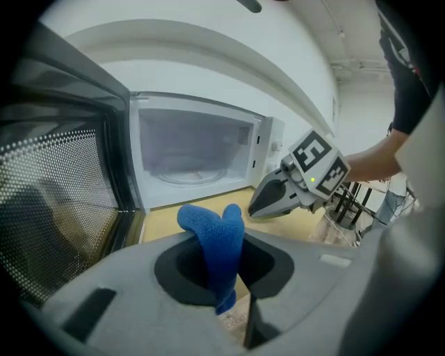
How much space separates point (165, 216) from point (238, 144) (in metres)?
0.305

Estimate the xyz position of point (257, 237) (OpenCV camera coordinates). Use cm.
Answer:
(2.9, 5.1, 7.8)

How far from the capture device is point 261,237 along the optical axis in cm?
7.7

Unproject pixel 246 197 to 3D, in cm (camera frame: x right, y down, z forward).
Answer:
(7.5, 6.9, 32.9)

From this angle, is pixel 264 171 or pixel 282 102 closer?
pixel 264 171

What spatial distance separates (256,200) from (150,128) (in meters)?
0.441

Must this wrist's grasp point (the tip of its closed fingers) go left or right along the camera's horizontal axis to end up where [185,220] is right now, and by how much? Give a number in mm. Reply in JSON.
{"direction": "left", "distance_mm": 38}

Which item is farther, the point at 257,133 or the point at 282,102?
the point at 282,102

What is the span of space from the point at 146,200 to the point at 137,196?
39 millimetres

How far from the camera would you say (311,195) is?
0.131m

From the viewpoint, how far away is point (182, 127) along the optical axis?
16.63 inches

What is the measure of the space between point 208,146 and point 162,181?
0.320 metres

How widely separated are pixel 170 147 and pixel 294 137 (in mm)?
1309

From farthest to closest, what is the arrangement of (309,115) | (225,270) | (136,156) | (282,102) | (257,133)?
(309,115)
(282,102)
(257,133)
(136,156)
(225,270)

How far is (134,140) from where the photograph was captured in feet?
0.486

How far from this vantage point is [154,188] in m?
0.231

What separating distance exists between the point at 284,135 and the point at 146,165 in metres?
1.176

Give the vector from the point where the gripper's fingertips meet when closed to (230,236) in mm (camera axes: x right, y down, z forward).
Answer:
(-3, -10, -40)

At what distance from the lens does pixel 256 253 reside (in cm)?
6.6

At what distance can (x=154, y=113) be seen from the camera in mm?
174

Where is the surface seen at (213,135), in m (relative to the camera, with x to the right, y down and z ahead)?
(-0.044, -0.195, 0.482)

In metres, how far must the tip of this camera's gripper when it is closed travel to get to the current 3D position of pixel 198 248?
0.047

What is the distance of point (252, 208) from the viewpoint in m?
0.213

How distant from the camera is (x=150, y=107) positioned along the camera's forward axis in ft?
0.479

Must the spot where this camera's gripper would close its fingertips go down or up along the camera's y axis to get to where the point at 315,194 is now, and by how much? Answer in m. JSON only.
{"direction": "up", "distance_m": 0.028}

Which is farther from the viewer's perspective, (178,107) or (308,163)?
(178,107)

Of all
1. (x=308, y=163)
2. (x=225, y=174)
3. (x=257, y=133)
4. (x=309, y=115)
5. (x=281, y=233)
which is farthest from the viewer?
(x=309, y=115)
